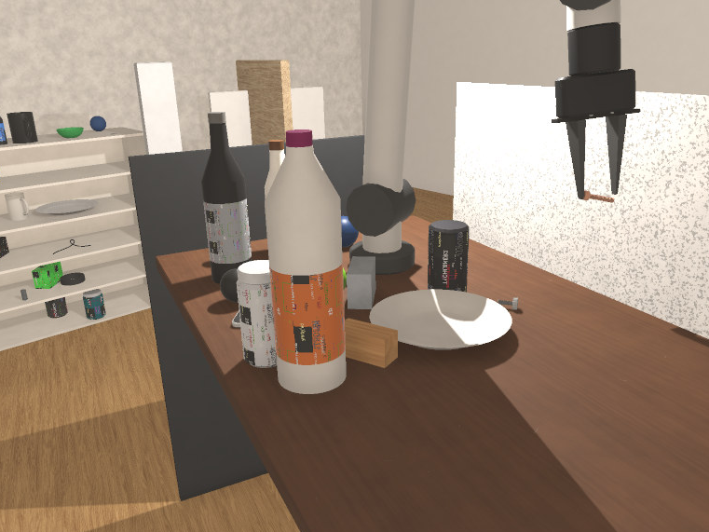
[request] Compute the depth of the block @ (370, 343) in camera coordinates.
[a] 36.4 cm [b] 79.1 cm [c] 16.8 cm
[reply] b
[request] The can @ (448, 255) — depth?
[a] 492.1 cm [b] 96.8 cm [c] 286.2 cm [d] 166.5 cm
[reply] b
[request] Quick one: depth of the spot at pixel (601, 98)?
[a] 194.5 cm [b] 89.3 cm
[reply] b
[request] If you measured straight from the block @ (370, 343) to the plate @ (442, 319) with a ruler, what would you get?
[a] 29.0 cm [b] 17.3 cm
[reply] b
